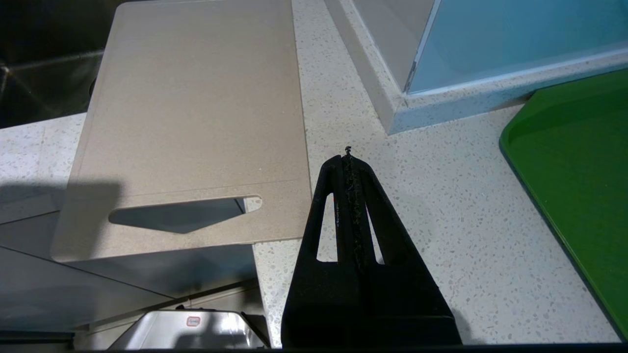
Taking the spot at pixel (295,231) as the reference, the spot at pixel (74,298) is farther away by 15.8 inches.
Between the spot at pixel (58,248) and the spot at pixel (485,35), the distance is 17.2 inches.
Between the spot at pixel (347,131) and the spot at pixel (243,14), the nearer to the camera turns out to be the spot at pixel (347,131).
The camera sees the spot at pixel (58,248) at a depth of 11.6 inches.
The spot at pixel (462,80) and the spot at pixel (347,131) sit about 5.3 inches from each other.
